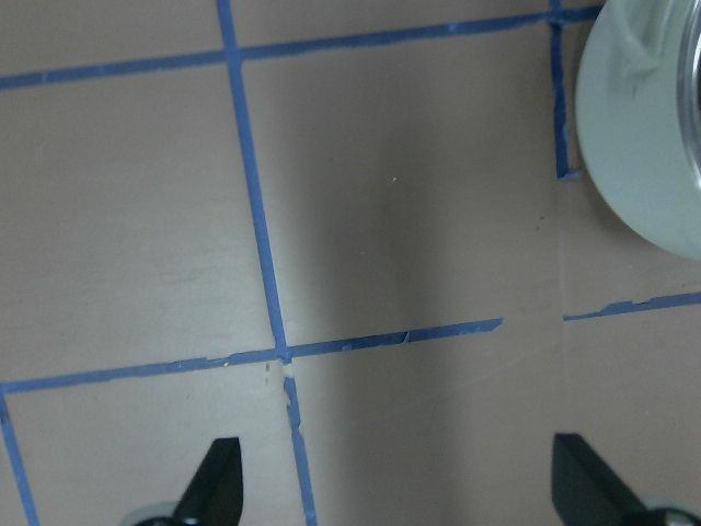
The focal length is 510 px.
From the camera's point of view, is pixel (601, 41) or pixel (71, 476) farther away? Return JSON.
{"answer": "pixel (71, 476)"}
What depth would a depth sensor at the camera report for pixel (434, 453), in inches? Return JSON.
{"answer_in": 18}
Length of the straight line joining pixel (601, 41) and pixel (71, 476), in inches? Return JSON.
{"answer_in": 21}
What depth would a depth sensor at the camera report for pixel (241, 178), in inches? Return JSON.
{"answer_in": 16}
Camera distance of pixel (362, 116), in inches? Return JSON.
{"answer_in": 15}
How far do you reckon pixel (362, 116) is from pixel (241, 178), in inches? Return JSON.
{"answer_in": 4}
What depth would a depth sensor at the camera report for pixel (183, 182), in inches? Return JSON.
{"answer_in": 16}
